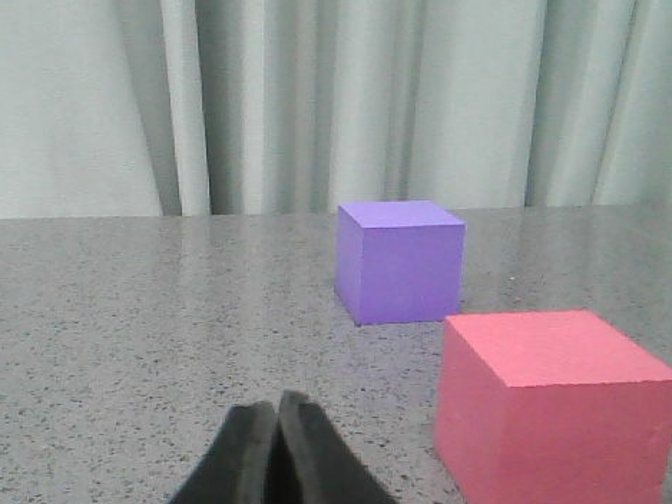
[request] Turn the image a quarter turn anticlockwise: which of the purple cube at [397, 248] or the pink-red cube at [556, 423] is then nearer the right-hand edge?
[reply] the pink-red cube
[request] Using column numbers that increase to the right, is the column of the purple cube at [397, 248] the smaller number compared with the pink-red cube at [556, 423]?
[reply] yes
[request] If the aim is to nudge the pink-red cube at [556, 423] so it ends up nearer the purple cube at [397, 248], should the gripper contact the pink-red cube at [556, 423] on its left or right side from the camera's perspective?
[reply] right
